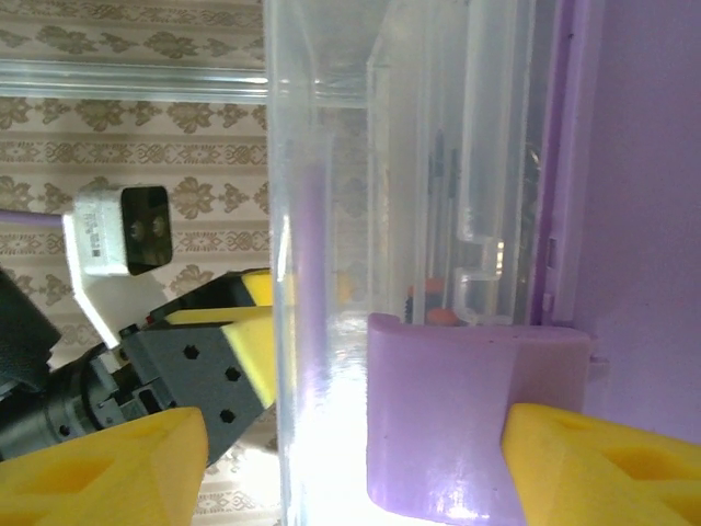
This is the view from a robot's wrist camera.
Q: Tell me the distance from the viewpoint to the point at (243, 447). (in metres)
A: 0.688 metres
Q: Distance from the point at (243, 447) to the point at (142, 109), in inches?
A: 22.3 inches
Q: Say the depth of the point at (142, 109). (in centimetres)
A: 67.5 centimetres
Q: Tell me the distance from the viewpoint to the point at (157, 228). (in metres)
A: 0.215 metres
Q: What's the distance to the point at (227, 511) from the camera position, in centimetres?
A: 68.2 centimetres
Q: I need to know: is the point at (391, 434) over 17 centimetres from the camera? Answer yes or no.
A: no
